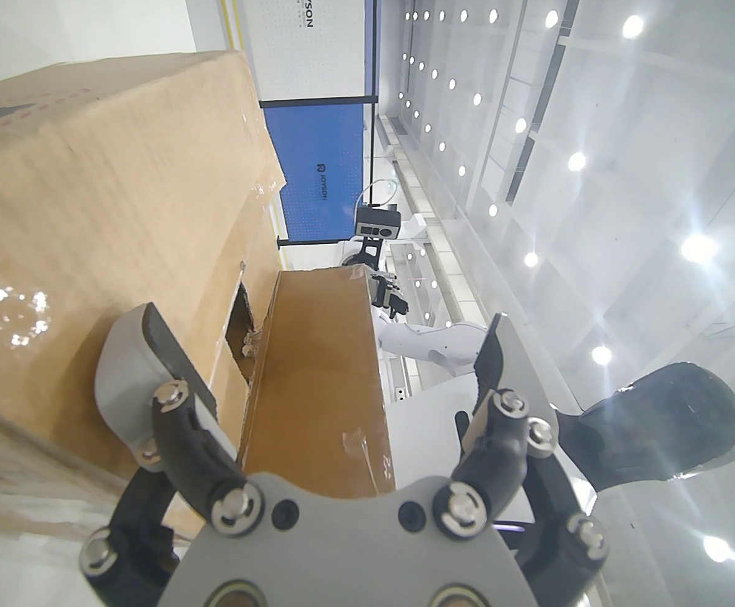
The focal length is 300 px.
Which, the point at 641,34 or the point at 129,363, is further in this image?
the point at 641,34

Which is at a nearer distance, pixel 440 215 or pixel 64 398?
pixel 64 398

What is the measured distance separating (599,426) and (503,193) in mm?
5850

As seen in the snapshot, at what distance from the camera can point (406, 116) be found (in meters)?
7.040

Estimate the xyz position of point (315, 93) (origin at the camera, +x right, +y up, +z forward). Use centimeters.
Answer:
(-43.6, 178.2, 245.8)

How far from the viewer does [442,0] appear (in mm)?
5522

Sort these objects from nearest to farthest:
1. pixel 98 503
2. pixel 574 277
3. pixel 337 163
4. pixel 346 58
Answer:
1. pixel 98 503
2. pixel 346 58
3. pixel 337 163
4. pixel 574 277

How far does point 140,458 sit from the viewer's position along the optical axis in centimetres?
7.1

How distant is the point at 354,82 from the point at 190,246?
2919mm

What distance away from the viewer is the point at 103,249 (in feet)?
0.274

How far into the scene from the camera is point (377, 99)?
2530 millimetres

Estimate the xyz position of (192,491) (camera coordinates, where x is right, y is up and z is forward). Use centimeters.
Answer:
(-3.9, -4.2, 6.2)

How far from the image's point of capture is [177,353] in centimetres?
8.7

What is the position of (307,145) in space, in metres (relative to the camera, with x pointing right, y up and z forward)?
(-0.559, 1.478, 2.737)

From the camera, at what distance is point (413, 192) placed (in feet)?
22.052

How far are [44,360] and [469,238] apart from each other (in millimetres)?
6854

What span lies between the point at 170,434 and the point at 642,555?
17.439 ft

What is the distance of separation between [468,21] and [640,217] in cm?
493.9

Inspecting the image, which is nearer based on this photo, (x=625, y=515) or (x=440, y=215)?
(x=625, y=515)

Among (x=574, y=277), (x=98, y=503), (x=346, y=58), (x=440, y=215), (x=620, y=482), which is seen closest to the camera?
(x=98, y=503)

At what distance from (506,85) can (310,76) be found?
169.09 inches

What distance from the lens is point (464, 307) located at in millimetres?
6050

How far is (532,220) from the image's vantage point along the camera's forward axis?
200.56 inches
